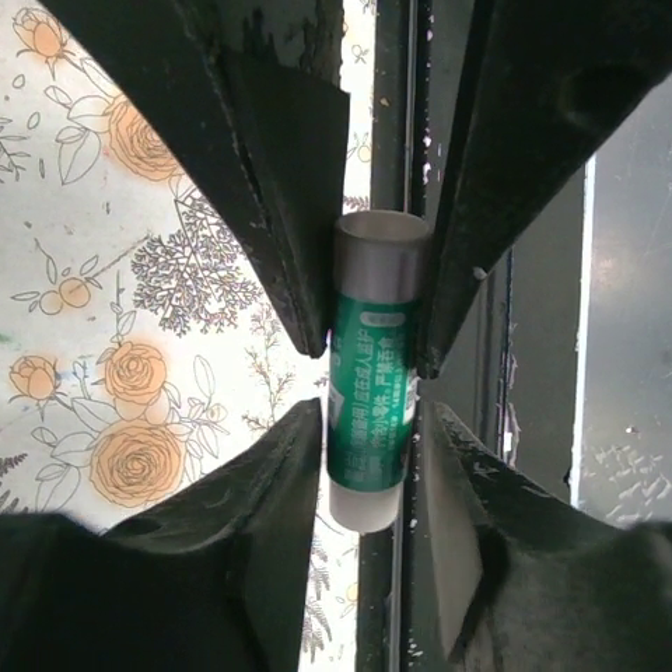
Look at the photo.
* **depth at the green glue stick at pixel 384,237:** 4.3 inches
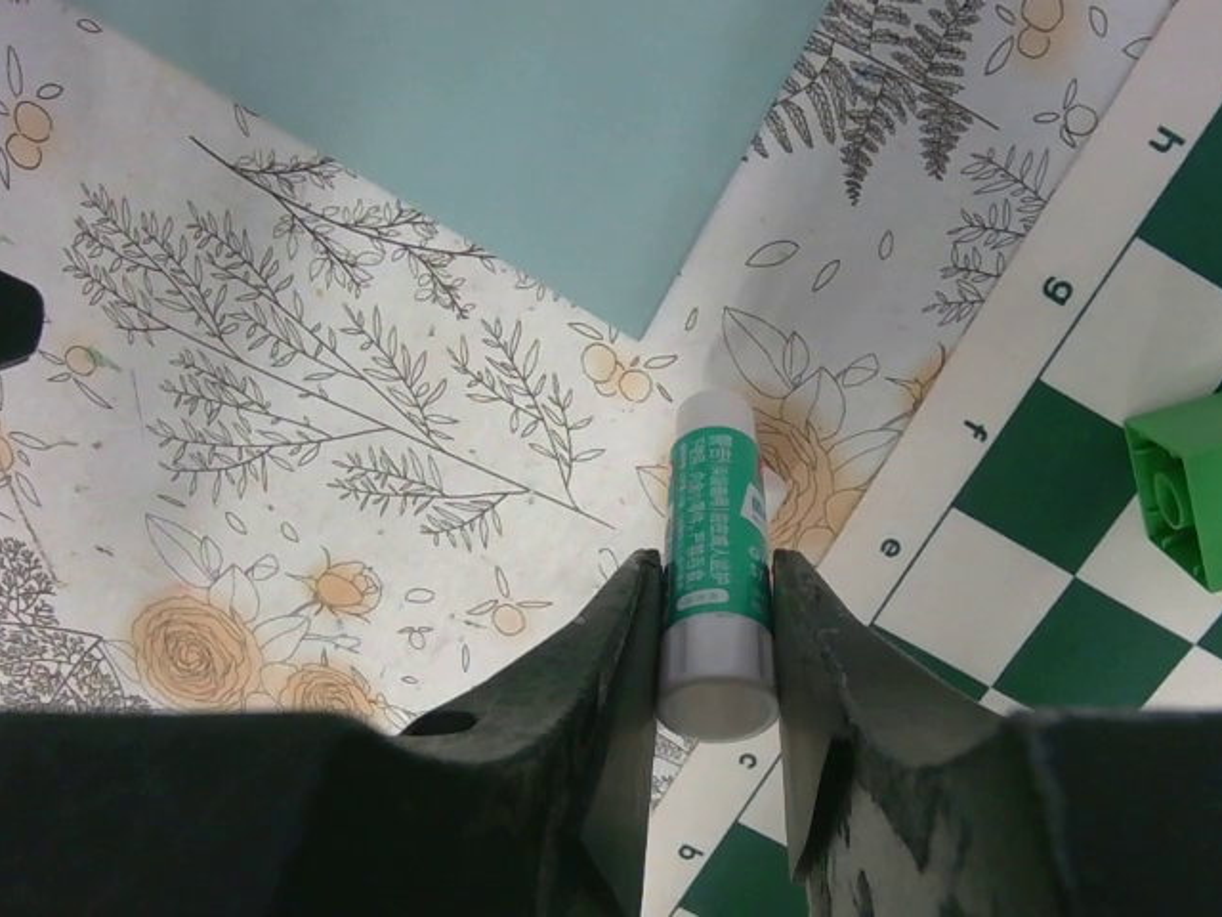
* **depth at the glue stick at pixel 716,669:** 4.8 inches
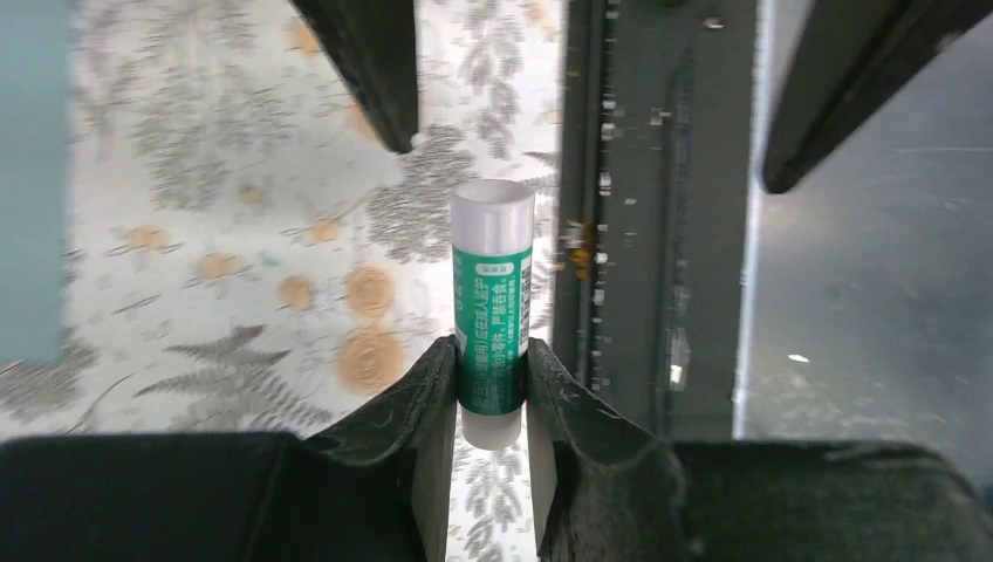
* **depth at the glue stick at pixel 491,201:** 4.5 inches
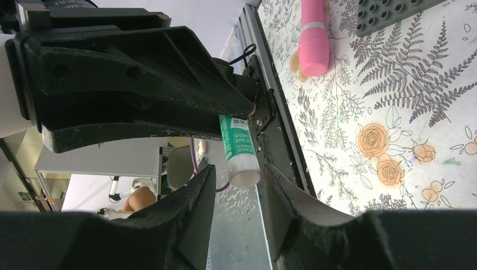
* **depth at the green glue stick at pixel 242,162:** 5.6 inches
